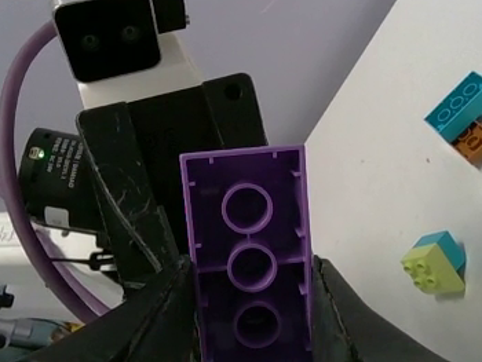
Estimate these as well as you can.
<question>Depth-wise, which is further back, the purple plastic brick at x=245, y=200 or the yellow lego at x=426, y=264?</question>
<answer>yellow lego</answer>
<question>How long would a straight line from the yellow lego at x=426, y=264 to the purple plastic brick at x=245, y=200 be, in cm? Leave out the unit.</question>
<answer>35</answer>
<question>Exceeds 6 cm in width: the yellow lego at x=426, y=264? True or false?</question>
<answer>false</answer>
